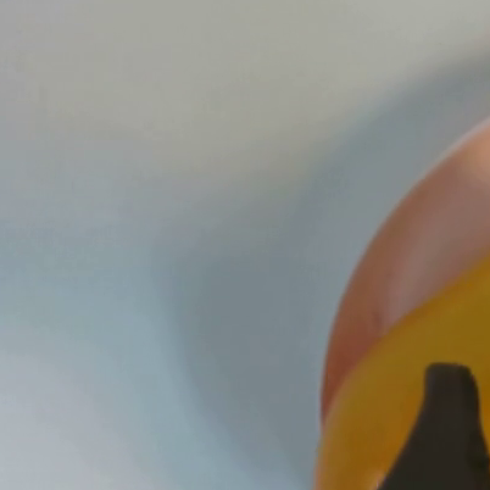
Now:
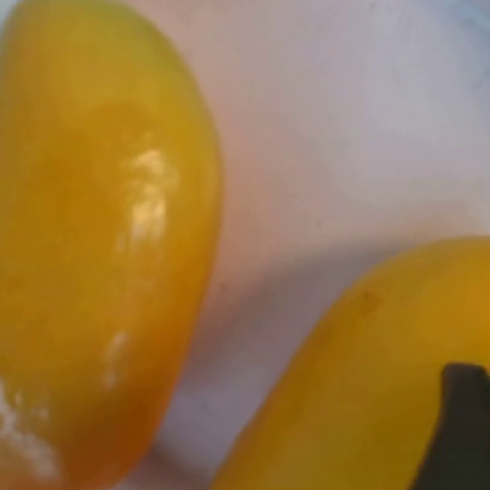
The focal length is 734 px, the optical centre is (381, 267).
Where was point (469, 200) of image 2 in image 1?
out of view
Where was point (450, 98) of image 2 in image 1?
out of view
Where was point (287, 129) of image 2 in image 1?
out of view
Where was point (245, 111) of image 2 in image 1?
out of view
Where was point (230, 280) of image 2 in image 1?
out of view
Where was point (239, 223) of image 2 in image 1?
out of view
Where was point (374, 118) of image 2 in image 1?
out of view
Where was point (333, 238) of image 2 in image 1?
out of view
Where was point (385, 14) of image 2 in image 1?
out of view
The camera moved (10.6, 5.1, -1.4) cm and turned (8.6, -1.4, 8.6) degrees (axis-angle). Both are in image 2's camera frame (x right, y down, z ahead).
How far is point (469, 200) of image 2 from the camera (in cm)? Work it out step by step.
Same point in image 1: out of view, so can't triangulate
Estimated depth ≈ 21.1 cm
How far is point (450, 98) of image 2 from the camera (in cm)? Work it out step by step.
Same point in image 1: out of view, so can't triangulate
Estimated depth ≈ 20.8 cm
